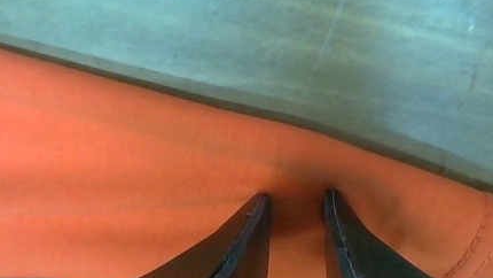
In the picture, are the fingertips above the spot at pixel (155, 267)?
yes
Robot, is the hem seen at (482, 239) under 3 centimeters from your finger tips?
no
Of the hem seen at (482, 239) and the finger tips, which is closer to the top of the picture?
the finger tips
